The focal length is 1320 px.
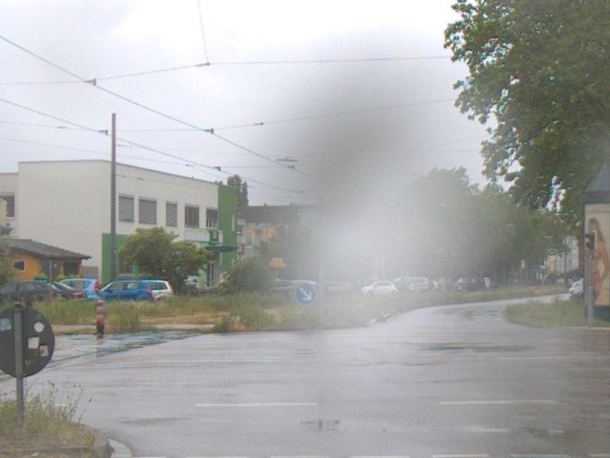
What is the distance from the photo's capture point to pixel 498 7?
52.6 meters

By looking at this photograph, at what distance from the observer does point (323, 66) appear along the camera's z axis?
118ft

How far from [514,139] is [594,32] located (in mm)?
7087

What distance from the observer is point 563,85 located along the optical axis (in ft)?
162

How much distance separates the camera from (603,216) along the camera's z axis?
152ft

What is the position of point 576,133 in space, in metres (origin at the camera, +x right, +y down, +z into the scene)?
(10.11, -3.38, 49.43)

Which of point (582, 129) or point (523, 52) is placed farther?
point (523, 52)

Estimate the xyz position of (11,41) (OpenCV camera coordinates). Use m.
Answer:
(-2.04, -1.24, 9.22)

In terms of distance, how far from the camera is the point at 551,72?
49.1 metres

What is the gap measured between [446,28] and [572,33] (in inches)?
231

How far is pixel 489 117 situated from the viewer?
5436 centimetres

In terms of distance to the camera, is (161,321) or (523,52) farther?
(523,52)

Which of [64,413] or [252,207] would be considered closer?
[64,413]

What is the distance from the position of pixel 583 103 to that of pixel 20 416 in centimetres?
4434

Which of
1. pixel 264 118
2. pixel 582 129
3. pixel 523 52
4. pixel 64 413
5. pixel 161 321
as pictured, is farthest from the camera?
pixel 523 52

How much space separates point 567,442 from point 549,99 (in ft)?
128

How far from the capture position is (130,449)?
1134cm

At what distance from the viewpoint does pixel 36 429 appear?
1117 cm

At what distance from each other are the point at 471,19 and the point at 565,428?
143 feet

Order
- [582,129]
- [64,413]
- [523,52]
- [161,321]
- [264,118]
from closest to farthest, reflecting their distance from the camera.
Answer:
1. [64,413]
2. [264,118]
3. [161,321]
4. [582,129]
5. [523,52]

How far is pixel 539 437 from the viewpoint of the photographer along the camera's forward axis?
1238 centimetres

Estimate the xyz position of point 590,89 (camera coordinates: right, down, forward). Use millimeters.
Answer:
(10511, -4881, 48805)

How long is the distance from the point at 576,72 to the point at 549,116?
188 centimetres
